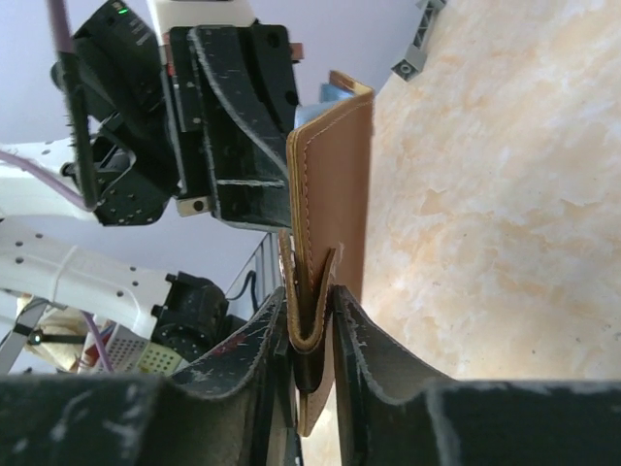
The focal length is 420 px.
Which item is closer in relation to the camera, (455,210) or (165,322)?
(455,210)

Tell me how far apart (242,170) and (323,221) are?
0.10 metres

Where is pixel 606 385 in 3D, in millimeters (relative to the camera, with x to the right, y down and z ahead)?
(24, 12, 33)

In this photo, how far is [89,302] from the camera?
45.9 centimetres

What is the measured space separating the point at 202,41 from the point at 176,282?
34.8cm

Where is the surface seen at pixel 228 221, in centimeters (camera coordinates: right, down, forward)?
(-4.4, -0.6, 22.8)

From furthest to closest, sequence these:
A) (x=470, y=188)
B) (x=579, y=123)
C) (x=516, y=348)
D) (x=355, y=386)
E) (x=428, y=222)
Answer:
(x=428, y=222), (x=470, y=188), (x=579, y=123), (x=516, y=348), (x=355, y=386)

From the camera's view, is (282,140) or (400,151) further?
(400,151)

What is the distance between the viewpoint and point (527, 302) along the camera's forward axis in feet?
0.83

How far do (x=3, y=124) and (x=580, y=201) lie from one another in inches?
30.45

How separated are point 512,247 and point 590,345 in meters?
0.09

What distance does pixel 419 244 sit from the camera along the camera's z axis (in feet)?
1.25

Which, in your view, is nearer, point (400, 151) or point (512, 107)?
point (512, 107)

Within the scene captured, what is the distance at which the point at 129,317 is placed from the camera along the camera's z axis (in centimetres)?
46.7

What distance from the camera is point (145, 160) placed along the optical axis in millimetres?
306

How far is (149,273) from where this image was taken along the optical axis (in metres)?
0.49

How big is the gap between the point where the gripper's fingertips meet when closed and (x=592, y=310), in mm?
164

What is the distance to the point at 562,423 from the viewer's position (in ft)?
0.10

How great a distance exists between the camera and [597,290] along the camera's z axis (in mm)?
218

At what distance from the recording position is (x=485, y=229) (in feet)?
1.03

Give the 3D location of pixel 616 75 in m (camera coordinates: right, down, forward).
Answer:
(0.207, -0.106, 0.273)

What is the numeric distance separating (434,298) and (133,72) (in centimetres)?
26.7

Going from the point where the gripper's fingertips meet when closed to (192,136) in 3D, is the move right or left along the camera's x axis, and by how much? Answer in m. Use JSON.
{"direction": "left", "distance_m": 0.066}

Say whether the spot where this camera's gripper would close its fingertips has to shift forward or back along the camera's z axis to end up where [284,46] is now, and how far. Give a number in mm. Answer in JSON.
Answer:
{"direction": "forward", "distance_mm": 72}

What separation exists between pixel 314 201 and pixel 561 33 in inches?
13.34

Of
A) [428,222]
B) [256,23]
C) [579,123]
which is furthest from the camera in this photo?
[428,222]

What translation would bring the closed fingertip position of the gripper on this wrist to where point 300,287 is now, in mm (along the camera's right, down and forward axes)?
(-4, -5, -22)
